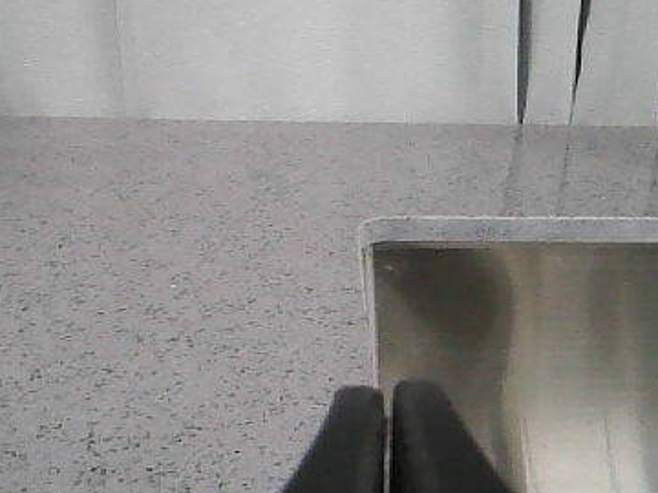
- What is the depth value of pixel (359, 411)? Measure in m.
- Around 0.108 m.
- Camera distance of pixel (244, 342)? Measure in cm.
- Looks like 36.5 cm.
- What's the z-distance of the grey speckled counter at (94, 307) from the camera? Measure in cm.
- Approximately 39.2 cm.
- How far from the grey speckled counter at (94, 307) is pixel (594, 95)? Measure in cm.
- Estimated: 39.5 cm.
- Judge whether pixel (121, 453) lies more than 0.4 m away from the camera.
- No.
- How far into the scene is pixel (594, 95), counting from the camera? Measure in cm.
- Somewhere near 62.9 cm.
